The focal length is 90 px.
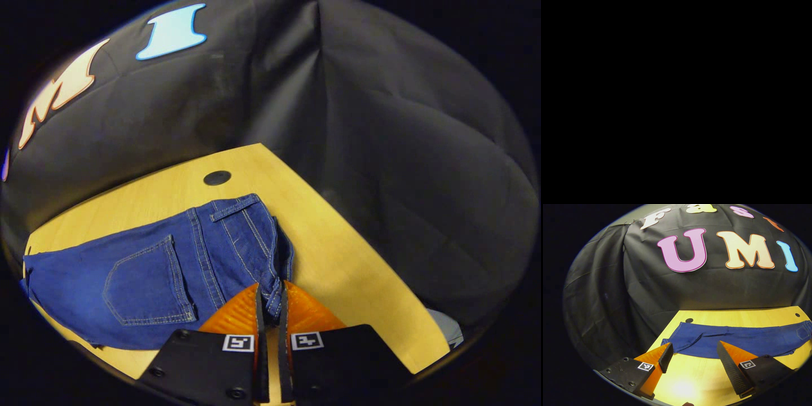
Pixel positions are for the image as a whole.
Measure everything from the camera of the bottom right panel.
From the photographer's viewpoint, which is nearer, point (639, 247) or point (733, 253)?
point (733, 253)

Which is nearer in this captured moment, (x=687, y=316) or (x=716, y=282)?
(x=716, y=282)

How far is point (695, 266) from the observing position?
1.486 ft

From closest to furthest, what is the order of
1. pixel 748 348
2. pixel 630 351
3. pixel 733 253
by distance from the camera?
1. pixel 748 348
2. pixel 733 253
3. pixel 630 351

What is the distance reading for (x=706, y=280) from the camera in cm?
48.3

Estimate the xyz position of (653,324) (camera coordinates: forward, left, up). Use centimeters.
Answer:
(84.4, 24.7, -21.6)

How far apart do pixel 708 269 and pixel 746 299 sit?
12.77 inches

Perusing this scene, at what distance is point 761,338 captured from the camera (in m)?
0.243

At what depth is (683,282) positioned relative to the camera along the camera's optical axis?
559mm

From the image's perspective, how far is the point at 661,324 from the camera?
847mm

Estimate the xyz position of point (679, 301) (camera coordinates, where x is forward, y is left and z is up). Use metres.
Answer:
(0.674, -0.015, 0.028)

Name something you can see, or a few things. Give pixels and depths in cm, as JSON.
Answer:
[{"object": "table", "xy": [738, 316], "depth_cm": 45.4}]

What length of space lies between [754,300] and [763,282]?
14.9 centimetres

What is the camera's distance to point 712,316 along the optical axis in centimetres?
54.4

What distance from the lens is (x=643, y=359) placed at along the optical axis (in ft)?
0.278

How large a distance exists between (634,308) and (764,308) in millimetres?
1057

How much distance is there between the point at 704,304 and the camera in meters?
0.594

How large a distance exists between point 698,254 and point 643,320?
75.3 cm
